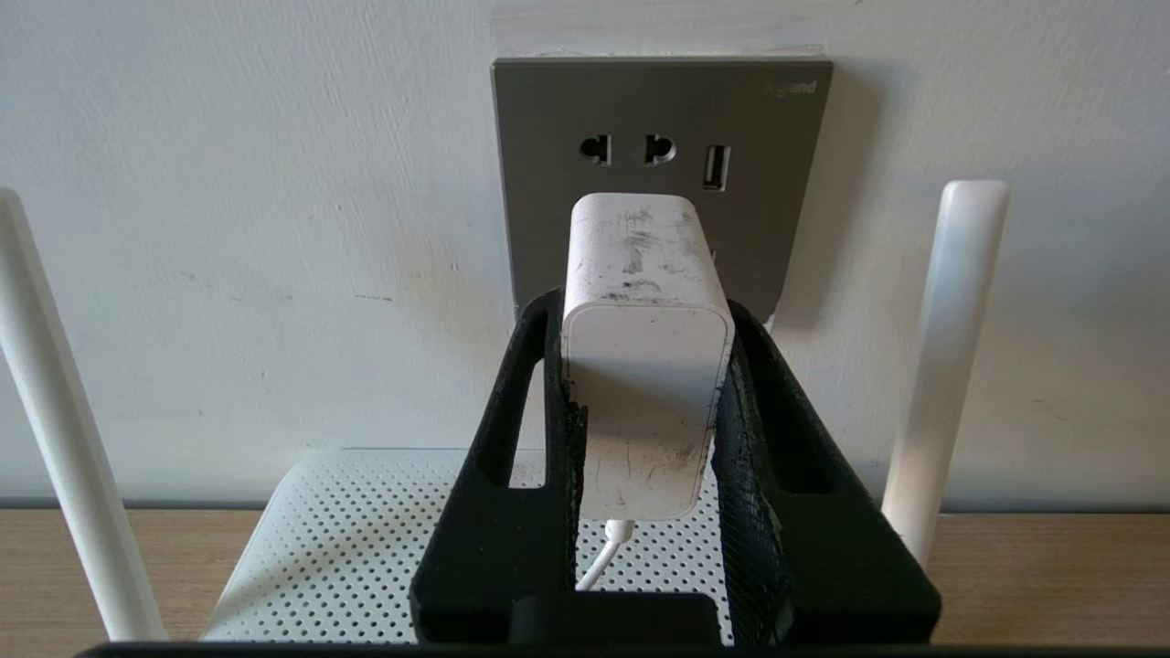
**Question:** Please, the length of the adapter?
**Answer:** 70 mm

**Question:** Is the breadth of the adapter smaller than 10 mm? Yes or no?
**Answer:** no

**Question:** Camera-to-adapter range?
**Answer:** 102 mm

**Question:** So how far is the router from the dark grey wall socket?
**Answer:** 189 mm

